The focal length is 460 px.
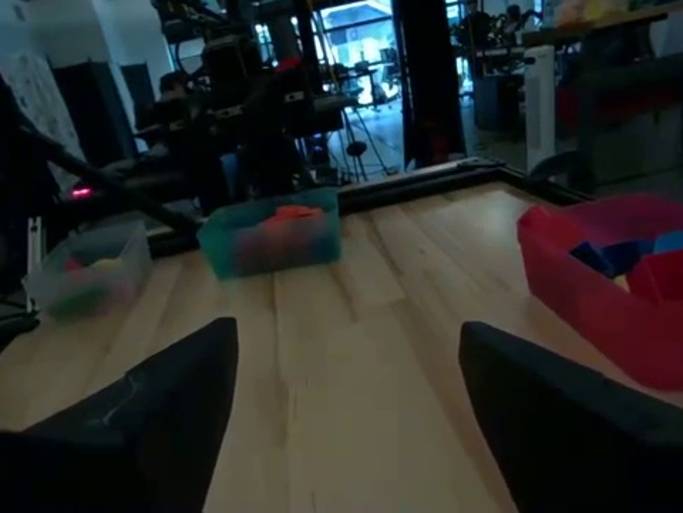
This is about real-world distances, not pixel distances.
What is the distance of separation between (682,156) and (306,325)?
3.786 meters

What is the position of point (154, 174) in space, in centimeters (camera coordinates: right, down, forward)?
(-45.0, -19.6, 108.0)

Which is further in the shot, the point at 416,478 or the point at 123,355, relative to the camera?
the point at 123,355

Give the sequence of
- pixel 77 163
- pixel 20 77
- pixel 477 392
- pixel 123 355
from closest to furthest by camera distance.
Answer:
pixel 477 392
pixel 123 355
pixel 77 163
pixel 20 77

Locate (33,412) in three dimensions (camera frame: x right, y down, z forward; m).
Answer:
(-0.281, 0.142, 0.398)

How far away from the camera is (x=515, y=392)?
85 millimetres

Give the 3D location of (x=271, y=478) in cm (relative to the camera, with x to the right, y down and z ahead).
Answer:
(-4.5, 14.1, 29.1)

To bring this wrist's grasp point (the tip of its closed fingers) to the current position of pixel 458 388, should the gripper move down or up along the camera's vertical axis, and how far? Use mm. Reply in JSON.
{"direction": "down", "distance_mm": 77}

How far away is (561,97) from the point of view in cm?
293.0

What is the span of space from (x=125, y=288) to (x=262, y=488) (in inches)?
15.28

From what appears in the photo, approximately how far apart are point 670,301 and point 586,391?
0.282 metres

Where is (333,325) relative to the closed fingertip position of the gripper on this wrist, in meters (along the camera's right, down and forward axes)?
(-0.011, 0.048, 0.340)

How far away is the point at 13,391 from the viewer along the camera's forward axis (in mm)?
437

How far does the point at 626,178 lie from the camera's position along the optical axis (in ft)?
10.349

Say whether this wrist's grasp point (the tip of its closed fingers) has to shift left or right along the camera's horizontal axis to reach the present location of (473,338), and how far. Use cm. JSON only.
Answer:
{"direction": "right", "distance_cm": 2.5}

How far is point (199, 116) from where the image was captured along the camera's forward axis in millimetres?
544

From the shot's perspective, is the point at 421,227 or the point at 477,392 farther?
the point at 421,227

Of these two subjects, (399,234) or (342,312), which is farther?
(399,234)

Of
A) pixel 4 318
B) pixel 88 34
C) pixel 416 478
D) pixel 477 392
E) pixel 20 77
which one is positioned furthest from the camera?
pixel 88 34

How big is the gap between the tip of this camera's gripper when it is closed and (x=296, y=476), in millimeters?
219

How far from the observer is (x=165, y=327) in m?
0.506

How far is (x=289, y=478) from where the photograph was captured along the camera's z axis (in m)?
0.289

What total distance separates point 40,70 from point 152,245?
16.340ft

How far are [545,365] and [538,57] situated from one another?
121.95 inches

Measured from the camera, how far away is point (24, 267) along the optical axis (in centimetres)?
70.9

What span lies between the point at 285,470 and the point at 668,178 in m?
3.465

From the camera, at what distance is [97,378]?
1.420 feet
